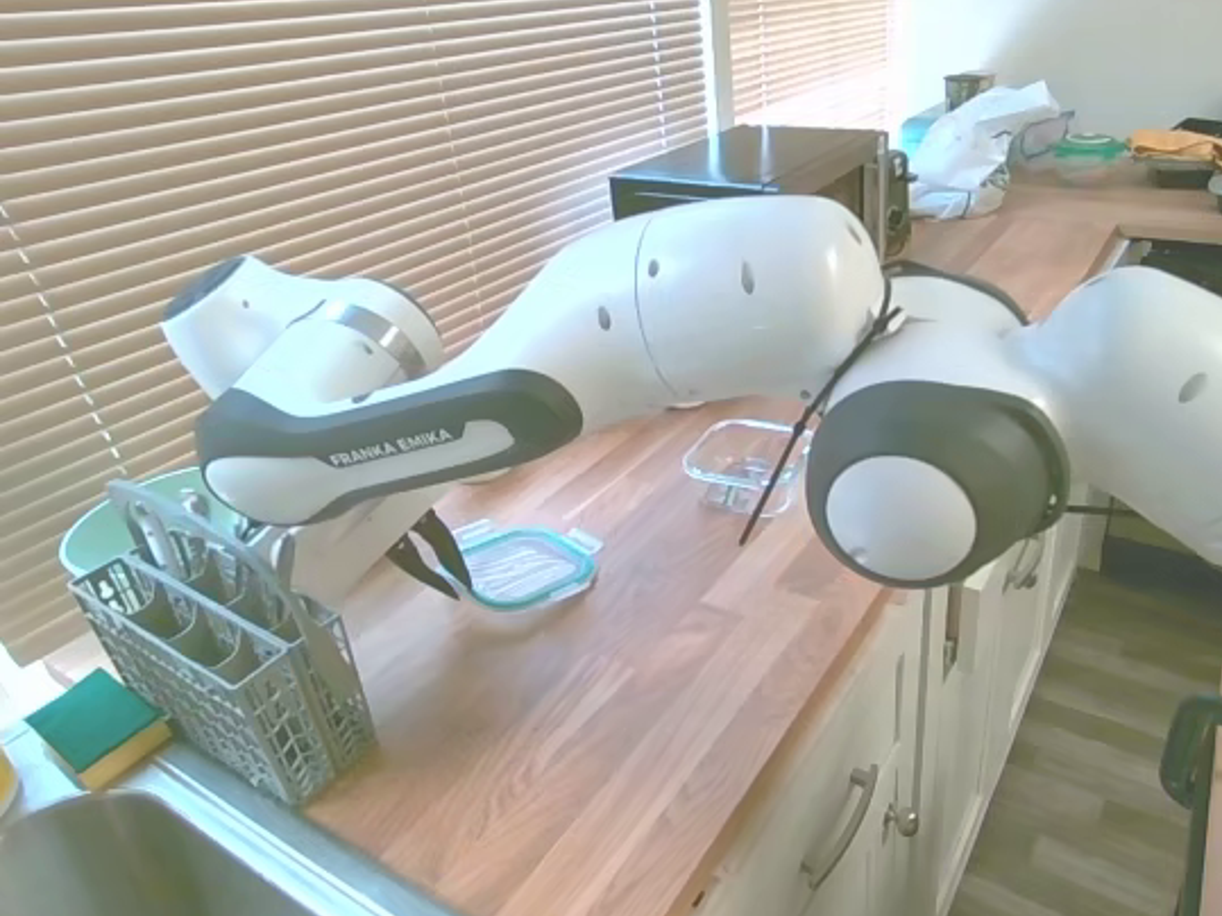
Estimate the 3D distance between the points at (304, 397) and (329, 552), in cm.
22.0
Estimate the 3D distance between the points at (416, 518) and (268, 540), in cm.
12.1
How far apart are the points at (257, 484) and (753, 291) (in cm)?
31.8
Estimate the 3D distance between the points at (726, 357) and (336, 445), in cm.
22.9
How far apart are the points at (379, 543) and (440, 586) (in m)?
0.086
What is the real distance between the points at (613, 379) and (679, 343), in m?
0.048
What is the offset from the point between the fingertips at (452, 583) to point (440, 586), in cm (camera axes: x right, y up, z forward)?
-0.3, 0.3, -2.3
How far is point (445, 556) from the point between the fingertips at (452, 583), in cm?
4.0
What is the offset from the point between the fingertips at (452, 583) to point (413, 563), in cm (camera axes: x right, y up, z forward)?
-1.8, 2.8, -5.0
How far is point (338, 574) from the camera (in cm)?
71.3
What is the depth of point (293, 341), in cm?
56.4
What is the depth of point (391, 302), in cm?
59.9
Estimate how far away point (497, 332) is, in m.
0.483
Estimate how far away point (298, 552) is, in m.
0.683
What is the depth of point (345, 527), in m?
0.709
